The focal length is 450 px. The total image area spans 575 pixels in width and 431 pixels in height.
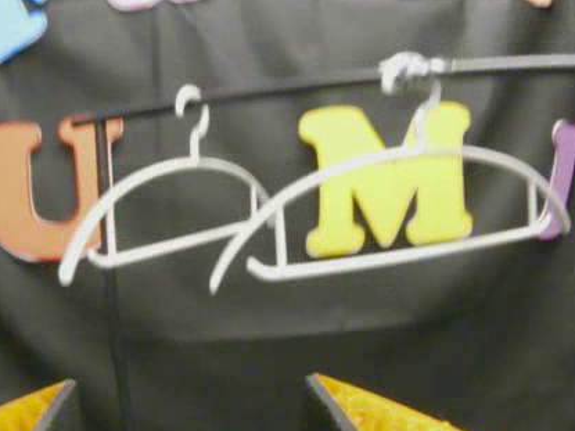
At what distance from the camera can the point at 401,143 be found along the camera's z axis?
31.73 inches

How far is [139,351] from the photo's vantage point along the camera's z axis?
75.4 centimetres

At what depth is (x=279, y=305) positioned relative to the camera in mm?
789

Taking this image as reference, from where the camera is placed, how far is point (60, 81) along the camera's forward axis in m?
0.70

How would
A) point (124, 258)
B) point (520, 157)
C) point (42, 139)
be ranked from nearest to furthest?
1. point (124, 258)
2. point (42, 139)
3. point (520, 157)

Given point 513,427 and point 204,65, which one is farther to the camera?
point 513,427

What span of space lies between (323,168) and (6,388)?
0.82m

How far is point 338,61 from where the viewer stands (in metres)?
0.78

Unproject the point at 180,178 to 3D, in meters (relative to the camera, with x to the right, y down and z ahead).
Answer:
(-0.183, -0.073, 0.746)

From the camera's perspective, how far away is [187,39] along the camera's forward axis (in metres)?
0.74

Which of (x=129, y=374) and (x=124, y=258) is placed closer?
(x=124, y=258)

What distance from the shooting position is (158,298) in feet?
2.47

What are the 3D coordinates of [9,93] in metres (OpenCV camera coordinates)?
(-0.518, -0.265, 0.687)

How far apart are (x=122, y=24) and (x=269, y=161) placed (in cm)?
40.5

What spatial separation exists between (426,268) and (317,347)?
0.861ft

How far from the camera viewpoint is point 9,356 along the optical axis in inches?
28.77

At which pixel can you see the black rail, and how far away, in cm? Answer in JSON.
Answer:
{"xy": [557, 65], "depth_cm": 28.7}

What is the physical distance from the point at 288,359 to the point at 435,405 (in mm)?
386
